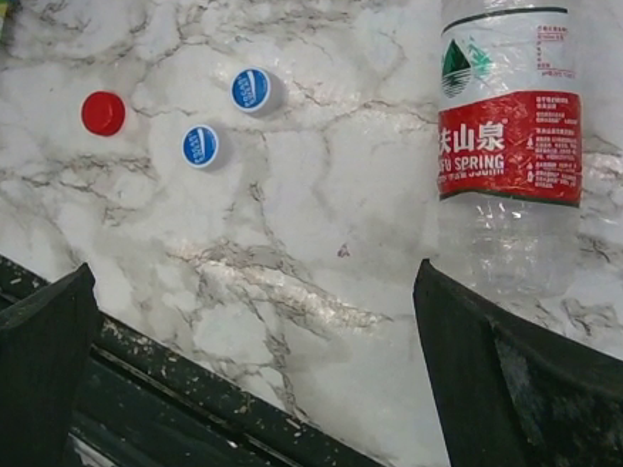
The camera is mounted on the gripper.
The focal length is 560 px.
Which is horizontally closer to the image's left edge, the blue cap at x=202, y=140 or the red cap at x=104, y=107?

the red cap

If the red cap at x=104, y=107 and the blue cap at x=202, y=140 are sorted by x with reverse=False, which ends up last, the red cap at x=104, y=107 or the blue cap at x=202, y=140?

the blue cap

